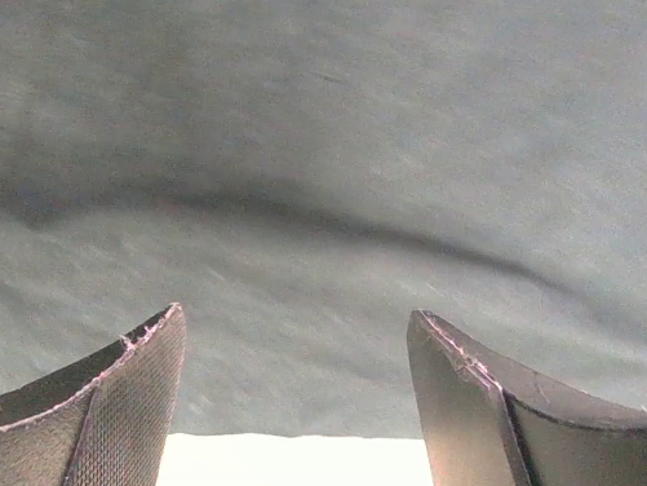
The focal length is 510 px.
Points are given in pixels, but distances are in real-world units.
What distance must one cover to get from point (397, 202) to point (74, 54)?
12.1 centimetres

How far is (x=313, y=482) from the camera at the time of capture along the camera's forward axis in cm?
25.4

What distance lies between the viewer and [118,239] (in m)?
0.172

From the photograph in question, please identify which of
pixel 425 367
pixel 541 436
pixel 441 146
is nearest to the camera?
pixel 541 436

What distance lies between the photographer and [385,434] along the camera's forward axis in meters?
0.254

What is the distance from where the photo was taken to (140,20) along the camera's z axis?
147 mm

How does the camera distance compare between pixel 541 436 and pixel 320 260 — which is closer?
pixel 541 436

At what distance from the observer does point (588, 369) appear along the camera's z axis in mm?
283

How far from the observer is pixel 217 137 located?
0.168m

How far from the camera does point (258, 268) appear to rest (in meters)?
0.193

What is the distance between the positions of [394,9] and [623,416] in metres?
0.143

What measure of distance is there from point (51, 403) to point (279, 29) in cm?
12.7

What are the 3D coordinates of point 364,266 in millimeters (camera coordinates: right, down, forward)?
(17, 10, 208)

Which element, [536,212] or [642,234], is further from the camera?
[642,234]

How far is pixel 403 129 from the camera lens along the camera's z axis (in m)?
0.188

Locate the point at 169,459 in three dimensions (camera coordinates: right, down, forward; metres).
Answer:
(-0.068, 0.096, 0.219)

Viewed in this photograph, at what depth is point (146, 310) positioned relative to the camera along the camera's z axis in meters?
0.186

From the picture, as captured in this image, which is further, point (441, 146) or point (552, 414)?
point (441, 146)

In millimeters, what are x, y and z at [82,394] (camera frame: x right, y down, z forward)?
(-40, 25, 82)

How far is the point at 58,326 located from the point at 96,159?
0.208 ft

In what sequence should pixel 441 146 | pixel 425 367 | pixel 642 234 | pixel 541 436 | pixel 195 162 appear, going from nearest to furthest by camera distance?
pixel 541 436 → pixel 425 367 → pixel 195 162 → pixel 441 146 → pixel 642 234

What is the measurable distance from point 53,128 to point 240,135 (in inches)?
2.25

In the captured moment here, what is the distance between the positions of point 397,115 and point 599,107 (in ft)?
0.301
